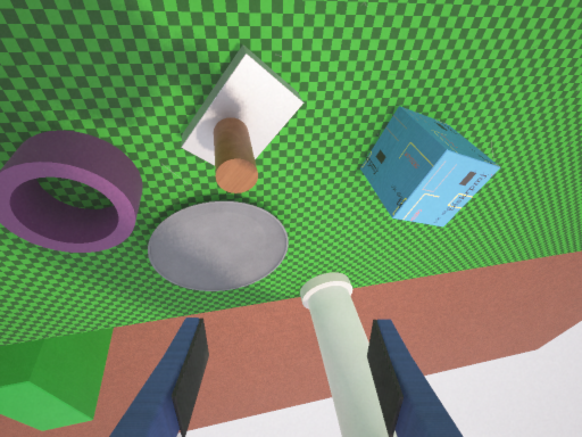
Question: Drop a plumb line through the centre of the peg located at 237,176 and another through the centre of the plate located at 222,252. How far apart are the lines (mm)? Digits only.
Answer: 170

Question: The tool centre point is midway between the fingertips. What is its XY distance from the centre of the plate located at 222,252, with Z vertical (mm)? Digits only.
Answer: 183

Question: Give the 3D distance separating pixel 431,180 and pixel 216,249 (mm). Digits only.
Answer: 267

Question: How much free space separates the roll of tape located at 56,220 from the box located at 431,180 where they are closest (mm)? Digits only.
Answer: 237

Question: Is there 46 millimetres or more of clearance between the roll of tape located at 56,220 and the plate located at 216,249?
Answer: No

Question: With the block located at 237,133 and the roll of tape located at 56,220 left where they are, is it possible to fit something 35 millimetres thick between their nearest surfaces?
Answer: Yes

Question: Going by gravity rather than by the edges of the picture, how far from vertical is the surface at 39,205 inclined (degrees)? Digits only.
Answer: 0

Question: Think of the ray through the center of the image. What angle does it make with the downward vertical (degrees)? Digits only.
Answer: 46

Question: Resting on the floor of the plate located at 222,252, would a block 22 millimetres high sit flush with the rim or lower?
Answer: No

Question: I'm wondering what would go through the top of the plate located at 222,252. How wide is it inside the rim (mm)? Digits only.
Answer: 167

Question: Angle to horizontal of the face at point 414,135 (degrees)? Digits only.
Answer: 90

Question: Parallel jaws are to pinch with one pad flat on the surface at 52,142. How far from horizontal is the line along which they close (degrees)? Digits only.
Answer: 0

